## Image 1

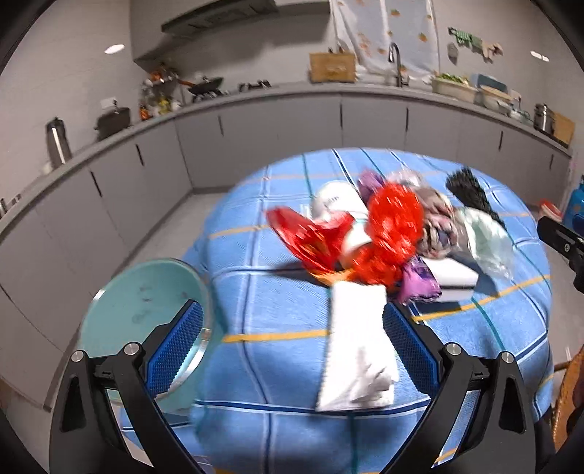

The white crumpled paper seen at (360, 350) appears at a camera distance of 0.137m.
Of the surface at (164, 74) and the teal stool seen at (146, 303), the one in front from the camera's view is the teal stool seen at (146, 303).
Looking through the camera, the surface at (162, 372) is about 0.065m away.
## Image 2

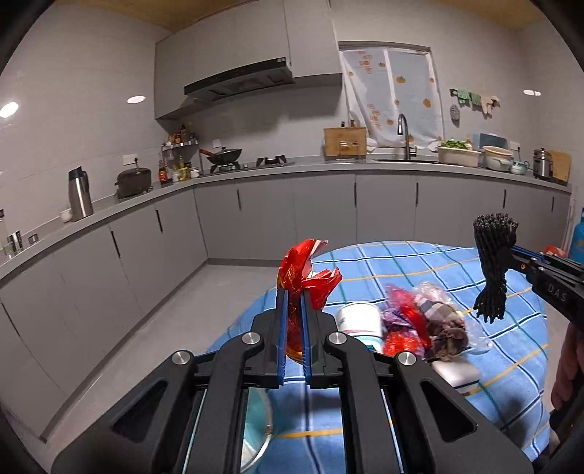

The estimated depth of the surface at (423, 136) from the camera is 1.669m.
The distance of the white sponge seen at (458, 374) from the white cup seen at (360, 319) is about 0.156m.
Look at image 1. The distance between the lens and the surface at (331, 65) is 1.354m.
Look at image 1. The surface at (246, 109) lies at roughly 1.308m from the camera.
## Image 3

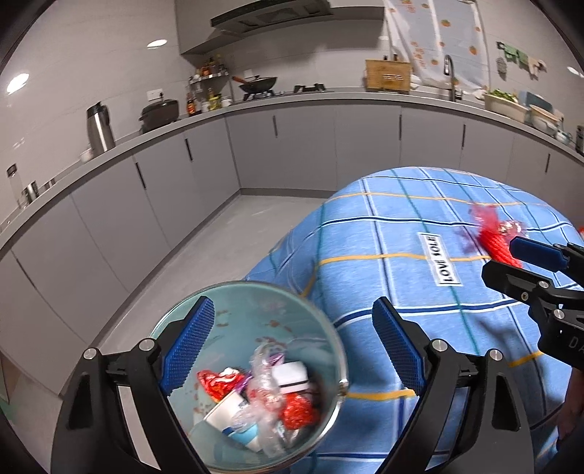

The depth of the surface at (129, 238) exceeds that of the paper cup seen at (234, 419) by 0.744m.
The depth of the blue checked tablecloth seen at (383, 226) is 0.296m.
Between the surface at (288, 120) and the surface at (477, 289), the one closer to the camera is the surface at (477, 289).
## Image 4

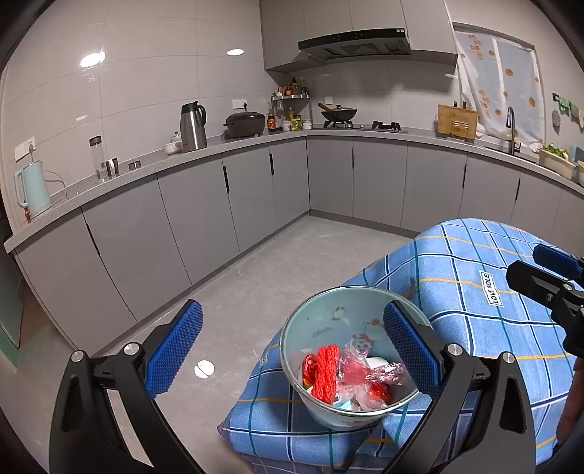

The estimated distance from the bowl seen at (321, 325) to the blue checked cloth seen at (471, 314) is 0.259m.
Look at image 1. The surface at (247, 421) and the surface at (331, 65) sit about 1.981m from each other.
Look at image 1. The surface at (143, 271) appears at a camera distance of 0.298m.
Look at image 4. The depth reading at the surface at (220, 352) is 0.887m.
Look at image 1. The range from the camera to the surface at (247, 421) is 0.163m.
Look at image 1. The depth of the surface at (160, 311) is 0.337m.
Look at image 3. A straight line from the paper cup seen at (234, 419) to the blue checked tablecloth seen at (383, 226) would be 0.323m long.
